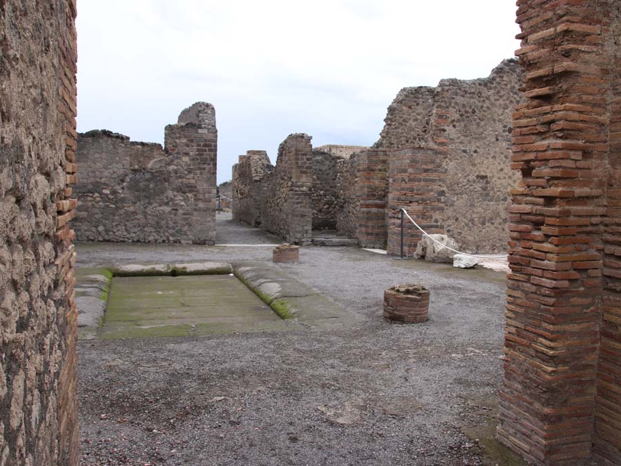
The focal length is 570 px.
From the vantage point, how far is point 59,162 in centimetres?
266

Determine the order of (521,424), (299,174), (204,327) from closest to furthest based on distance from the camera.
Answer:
1. (521,424)
2. (204,327)
3. (299,174)

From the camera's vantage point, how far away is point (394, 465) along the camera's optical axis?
3.22 metres

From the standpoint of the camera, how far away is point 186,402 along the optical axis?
159 inches

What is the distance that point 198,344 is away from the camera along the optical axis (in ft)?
17.9

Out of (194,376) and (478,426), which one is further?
(194,376)

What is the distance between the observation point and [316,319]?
6394 mm

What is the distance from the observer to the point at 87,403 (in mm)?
3977

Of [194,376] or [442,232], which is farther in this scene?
[442,232]

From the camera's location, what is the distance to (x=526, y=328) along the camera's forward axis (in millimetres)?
3436

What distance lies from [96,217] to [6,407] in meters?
13.3

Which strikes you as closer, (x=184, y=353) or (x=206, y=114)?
(x=184, y=353)

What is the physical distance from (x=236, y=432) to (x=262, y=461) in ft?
1.29

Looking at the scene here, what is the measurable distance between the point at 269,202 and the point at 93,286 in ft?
35.6

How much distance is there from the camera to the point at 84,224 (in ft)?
45.7

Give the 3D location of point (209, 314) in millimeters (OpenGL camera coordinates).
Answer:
(-1260, -1014, -7158)

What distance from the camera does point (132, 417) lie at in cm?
377

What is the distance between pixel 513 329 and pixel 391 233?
356 inches

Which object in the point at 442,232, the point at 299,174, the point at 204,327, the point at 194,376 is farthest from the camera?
the point at 299,174

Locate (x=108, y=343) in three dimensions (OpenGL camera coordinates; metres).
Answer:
(-1.91, -1.04, -5.41)

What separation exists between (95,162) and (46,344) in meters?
12.7

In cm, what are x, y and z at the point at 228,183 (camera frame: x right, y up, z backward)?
(-519, 314, -3606)

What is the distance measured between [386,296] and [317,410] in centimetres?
275
